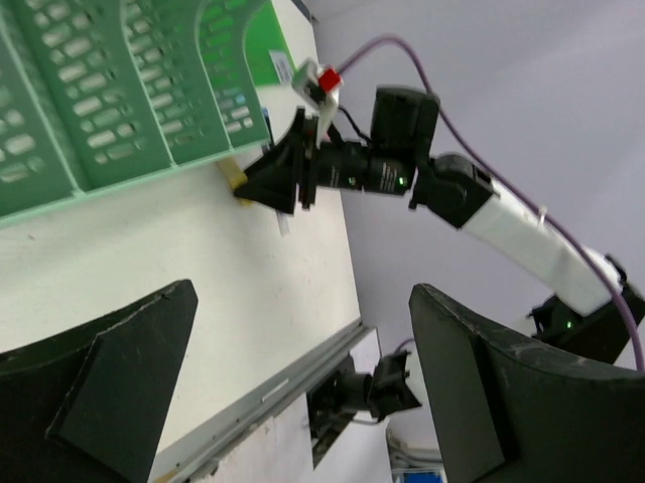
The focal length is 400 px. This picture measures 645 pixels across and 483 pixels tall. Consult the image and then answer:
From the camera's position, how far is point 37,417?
67 mm

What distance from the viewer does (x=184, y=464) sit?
365mm

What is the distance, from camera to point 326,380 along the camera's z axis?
25.24 inches

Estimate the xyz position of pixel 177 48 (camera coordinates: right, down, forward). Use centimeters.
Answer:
(-11.4, -16.4, 32.7)

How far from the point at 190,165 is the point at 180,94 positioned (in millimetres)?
91

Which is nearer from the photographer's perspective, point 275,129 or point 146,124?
point 146,124

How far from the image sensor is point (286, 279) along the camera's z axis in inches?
23.27

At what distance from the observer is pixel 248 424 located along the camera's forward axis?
456 mm

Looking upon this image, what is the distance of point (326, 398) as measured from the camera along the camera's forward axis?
0.632 meters

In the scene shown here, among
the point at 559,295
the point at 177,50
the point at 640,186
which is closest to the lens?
the point at 177,50

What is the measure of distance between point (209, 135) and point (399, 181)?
21.4 centimetres

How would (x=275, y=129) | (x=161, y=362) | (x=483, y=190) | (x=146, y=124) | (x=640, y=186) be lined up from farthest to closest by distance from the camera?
(x=640, y=186), (x=275, y=129), (x=483, y=190), (x=146, y=124), (x=161, y=362)

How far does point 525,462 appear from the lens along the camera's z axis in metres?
0.071

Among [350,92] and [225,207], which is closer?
[225,207]

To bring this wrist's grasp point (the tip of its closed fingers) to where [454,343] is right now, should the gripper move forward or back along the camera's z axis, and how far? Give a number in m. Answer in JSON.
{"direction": "back", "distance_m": 0.047}

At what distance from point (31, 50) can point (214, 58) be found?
0.546 feet

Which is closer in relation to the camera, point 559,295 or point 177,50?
point 177,50

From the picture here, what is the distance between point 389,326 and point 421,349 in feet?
2.696

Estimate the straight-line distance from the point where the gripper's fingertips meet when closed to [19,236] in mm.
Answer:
223

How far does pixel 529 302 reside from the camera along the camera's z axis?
0.811 meters

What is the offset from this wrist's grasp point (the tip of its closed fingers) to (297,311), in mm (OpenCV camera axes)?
(-21, 84, 458)

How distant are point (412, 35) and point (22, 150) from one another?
0.857 m

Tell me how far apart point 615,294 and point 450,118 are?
1.769 feet

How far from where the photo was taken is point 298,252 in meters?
0.642

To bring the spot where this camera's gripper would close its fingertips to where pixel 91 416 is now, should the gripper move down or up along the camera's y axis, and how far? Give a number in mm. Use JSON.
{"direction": "down", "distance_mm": 20}

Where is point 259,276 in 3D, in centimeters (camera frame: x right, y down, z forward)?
(-7.3, 4.1, 52.4)

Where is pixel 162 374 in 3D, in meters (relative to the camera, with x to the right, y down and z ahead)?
(-0.047, 0.040, 0.121)
